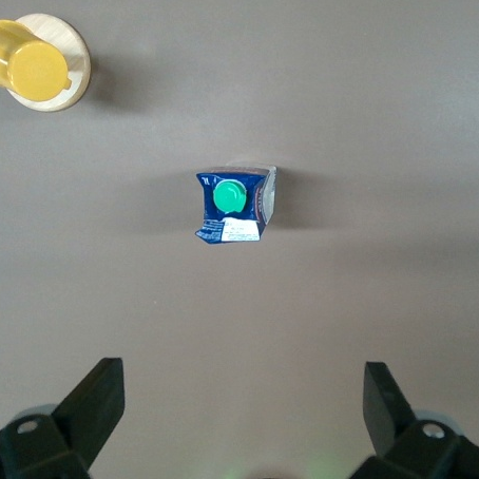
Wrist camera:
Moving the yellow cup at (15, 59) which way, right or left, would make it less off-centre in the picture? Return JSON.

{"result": "right"}

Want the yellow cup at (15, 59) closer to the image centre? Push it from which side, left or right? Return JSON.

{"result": "left"}

